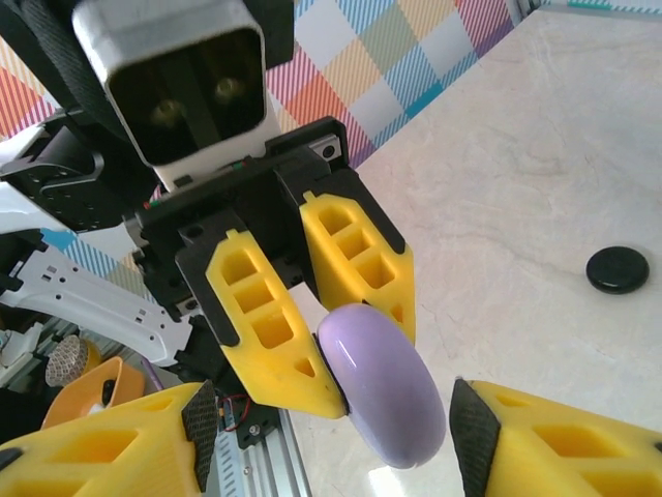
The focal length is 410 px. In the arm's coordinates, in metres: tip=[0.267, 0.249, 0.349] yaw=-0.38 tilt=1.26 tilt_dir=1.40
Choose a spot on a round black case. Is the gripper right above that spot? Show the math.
Round black case: pixel (618, 269)
Where the gripper would land: (367, 424)
Error right in the picture ~ 0.118 m
Error up in the picture ~ 0.204 m
Picture right, in the arm's axes = (cos(yaw), sin(yaw)) = (cos(-0.38), sin(-0.38)) = (0.929, -0.371)
Picture up, in the arm's axes = (-sin(yaw), cos(yaw)) = (0.371, 0.929)
Move = error right * picture right + error up * picture up = 0.118 * (0.929, -0.371) + 0.204 * (0.371, 0.929) = (0.185, 0.146) m
New position = tip + move = (0.267, 0.249) + (0.185, 0.146) = (0.452, 0.395) m
Length of the move = sqrt(0.185**2 + 0.146**2) = 0.236 m
Lined up (within 0.02 m)? 0.236 >= 0.02, so no
